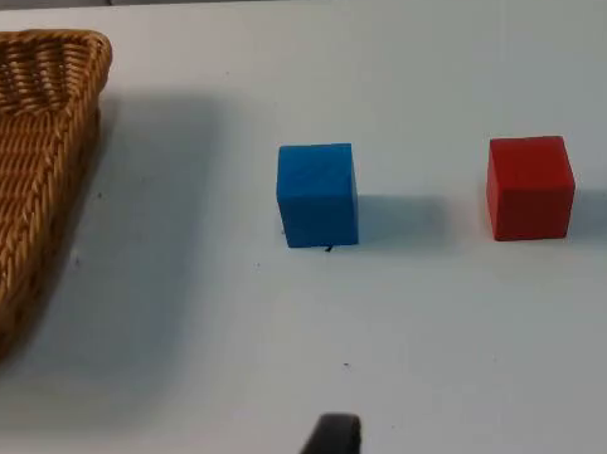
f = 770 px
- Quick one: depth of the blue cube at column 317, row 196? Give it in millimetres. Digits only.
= 467
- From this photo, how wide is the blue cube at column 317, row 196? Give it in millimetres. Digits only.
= 47
